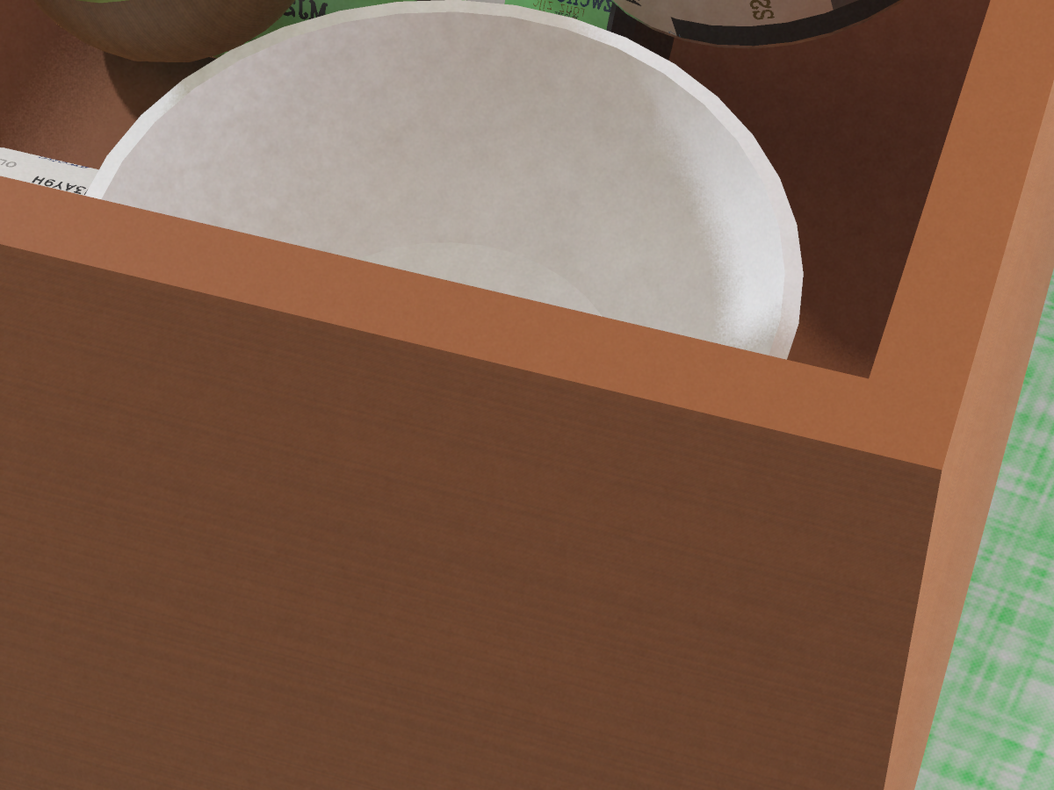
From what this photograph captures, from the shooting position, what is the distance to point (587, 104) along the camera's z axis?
457 mm

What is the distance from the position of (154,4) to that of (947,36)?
19.5 centimetres

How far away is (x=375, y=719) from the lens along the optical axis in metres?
0.357

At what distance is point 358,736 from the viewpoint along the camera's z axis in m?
0.362

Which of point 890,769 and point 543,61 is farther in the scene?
point 543,61

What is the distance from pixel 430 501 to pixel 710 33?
203mm

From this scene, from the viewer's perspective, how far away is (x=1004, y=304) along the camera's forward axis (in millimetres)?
339

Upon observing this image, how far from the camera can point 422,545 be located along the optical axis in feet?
1.060

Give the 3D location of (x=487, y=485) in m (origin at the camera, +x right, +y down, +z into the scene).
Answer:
(-0.005, 0.011, 0.310)

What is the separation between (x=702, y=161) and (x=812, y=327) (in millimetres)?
89

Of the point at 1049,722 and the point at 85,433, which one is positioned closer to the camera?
the point at 85,433

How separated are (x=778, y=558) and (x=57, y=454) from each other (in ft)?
0.320

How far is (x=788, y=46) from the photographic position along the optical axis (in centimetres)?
58.4

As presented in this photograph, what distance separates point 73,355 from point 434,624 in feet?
0.194

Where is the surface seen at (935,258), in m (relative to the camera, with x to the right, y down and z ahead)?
(0.049, -0.016, 0.304)

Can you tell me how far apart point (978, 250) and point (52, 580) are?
13.8 centimetres

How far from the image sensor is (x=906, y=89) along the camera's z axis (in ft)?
1.883

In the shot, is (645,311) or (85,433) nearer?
(85,433)

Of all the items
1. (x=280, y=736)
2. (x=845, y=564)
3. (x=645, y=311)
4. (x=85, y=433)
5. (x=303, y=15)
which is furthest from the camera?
(x=303, y=15)

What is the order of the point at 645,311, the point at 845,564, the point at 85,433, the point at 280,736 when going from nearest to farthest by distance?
the point at 845,564, the point at 85,433, the point at 280,736, the point at 645,311

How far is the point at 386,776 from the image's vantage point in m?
0.367

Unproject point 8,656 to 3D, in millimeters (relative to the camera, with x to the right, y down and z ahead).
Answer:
(-76, 39, 376)

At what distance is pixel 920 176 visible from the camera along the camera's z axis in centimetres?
55.5
